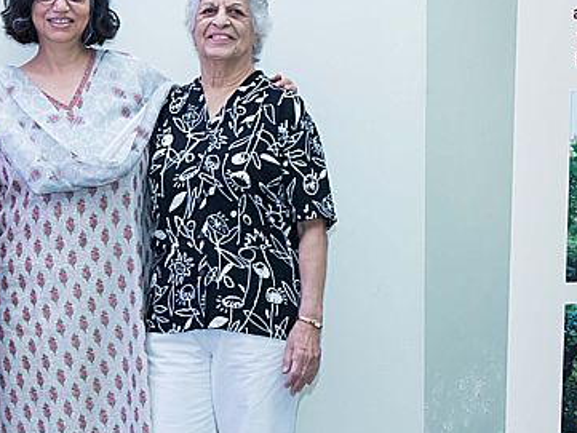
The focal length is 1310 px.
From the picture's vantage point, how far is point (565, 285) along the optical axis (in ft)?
10.2

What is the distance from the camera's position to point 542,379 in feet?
10.2

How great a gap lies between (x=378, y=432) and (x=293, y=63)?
3.21ft

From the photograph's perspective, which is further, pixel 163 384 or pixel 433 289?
pixel 433 289

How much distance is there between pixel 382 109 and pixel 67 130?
896 millimetres

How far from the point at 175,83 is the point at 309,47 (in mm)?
400

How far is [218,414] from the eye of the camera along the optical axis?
298 cm

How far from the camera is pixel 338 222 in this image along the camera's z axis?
135 inches

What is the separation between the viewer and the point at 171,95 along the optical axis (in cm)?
311

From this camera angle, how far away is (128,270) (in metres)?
3.00

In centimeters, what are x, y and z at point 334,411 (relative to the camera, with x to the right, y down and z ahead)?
(12, 50, 342)

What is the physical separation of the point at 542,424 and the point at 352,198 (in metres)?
0.76

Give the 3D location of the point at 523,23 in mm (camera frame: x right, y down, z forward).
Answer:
(528, -438, 3111)

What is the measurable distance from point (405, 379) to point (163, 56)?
1.04 m

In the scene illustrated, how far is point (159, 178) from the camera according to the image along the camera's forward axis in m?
3.01

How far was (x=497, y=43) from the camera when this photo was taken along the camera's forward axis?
3660mm

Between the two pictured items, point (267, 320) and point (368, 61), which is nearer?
point (267, 320)

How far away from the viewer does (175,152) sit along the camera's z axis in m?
3.00

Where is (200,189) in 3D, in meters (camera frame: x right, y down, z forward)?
(-0.20, -0.06, 2.95)

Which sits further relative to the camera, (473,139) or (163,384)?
(473,139)

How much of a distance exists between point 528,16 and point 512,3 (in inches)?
24.0
